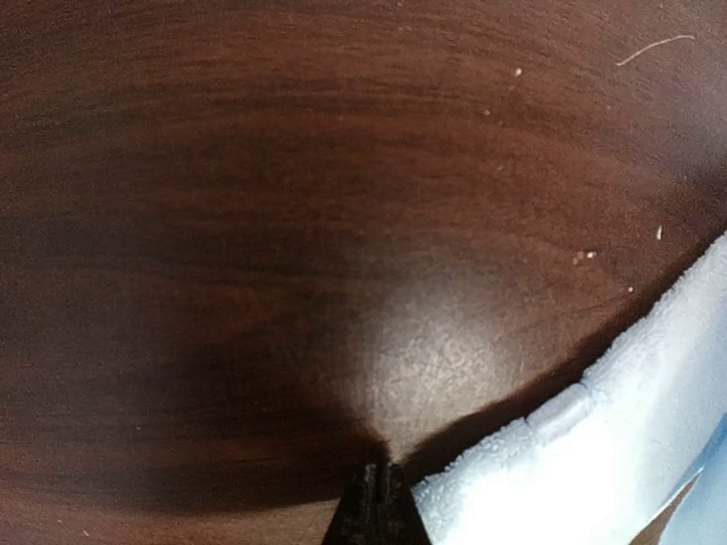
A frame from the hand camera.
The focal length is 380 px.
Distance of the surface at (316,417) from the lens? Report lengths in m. 0.084 m
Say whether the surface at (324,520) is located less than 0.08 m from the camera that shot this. no
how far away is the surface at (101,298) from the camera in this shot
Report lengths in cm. 6.5 cm
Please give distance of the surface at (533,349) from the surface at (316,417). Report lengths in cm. 5.9 cm
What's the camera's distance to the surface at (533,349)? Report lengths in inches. 3.8 in
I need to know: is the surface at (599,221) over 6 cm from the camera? yes
